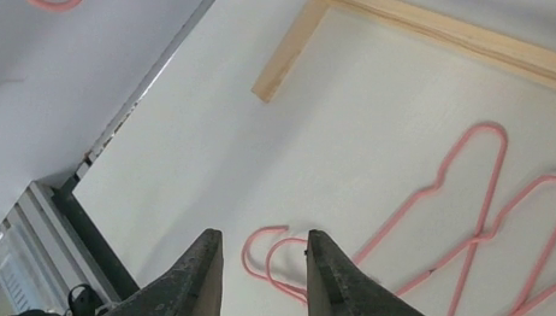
- Do you think point (24, 173) or point (308, 99) is closer to the camera?
- Point (308, 99) is closer to the camera.
- Do you think point (208, 113) or point (69, 117) is closer to the camera?
- Point (208, 113) is closer to the camera.
- Do you think point (111, 45) or point (141, 258) is closer to the camera?
- Point (141, 258) is closer to the camera.
- Say the depth of point (107, 163).
- Its depth is about 0.691 meters.
